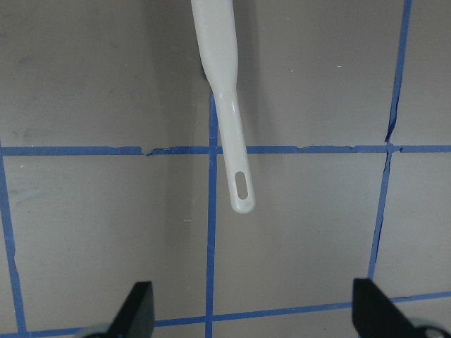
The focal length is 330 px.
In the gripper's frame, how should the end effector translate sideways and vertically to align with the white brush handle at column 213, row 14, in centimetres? Left by 2.5 centimetres, then up by 19.0 centimetres
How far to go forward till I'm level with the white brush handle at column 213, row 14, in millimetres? 164 millimetres
